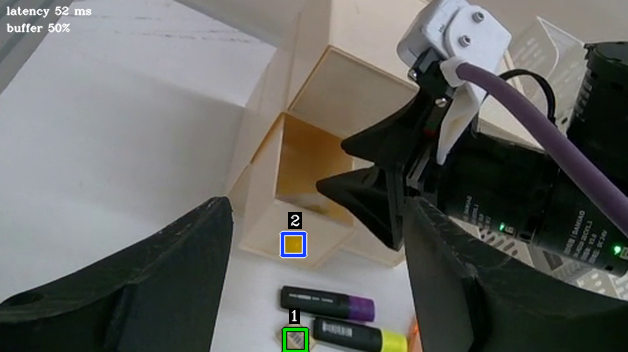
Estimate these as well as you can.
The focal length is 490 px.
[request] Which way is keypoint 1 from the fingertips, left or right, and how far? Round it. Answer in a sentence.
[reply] I'd say 0.03 m left.
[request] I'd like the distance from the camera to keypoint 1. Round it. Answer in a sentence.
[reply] Its depth is about 0.46 m.
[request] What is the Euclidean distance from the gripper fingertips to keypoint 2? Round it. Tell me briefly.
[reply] Roughly 0.25 m.
